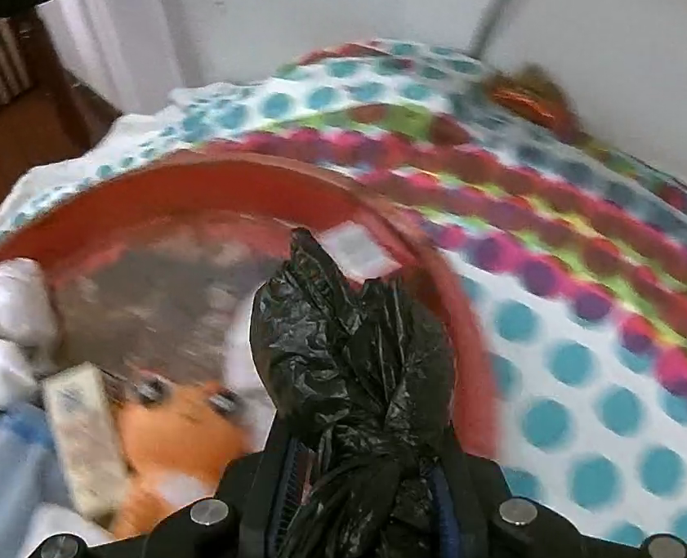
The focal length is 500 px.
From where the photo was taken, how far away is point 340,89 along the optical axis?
36.0 centimetres

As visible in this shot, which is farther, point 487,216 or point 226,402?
point 487,216

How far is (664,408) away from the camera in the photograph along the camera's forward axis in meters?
0.195

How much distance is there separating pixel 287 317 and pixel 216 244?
0.641ft

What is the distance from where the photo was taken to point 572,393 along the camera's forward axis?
208 mm

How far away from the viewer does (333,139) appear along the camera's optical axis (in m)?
0.333

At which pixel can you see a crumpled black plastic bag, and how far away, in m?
(354, 372), 0.105 m

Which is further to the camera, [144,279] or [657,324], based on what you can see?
[144,279]

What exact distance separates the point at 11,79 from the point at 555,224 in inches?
105.56

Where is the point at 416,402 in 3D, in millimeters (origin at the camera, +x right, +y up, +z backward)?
(15, -25, -101)

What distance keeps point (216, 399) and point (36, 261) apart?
19.2 cm

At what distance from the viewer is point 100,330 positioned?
26.3cm

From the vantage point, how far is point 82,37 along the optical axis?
4.592 feet

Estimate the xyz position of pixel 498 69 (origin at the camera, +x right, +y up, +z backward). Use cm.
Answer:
(12.5, 17.1, -37.1)

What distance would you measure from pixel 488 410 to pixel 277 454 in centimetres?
10.2

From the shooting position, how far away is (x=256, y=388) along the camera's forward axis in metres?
0.195

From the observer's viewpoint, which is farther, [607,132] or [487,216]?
[607,132]

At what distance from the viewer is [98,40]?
126.6 centimetres
